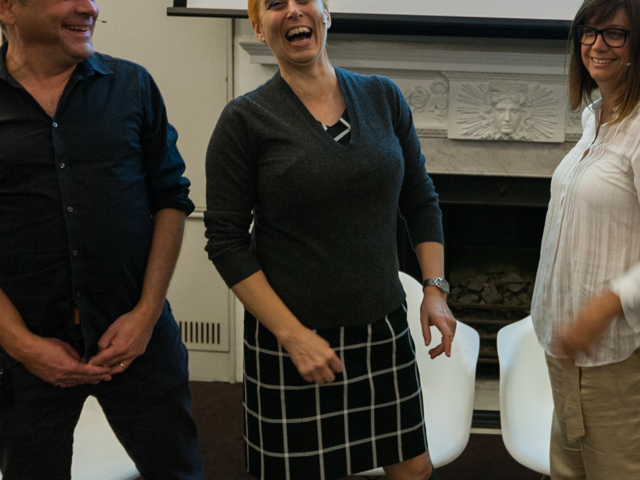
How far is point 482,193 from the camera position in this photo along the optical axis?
307 centimetres

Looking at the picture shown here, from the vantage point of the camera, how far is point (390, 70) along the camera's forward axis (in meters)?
2.92

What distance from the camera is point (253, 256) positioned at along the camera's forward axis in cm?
157

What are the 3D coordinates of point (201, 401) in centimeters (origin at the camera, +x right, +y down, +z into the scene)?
(-43, 62, 325)

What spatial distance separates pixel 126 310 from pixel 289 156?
49 centimetres

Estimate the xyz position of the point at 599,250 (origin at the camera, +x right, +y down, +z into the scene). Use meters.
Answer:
(0.52, 0.02, 1.39)

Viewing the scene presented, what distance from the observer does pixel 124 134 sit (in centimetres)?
166

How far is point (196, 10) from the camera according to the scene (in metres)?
2.86

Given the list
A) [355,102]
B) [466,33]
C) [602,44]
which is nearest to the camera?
[602,44]

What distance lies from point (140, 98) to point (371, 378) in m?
0.76

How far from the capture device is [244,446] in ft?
8.69

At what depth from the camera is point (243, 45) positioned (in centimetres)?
302

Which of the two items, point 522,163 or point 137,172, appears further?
point 522,163

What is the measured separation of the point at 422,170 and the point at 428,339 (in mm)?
389

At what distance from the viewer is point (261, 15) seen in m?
1.54

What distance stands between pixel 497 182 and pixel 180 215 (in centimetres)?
164

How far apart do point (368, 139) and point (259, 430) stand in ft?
2.09

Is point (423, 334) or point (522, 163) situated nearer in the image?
point (423, 334)

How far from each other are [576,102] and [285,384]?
2.68ft

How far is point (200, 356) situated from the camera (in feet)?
11.2

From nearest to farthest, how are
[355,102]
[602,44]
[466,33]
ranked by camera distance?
[602,44], [355,102], [466,33]

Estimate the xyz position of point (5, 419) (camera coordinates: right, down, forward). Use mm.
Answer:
(-588, 340, 1682)

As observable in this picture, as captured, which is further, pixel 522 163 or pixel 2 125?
pixel 522 163
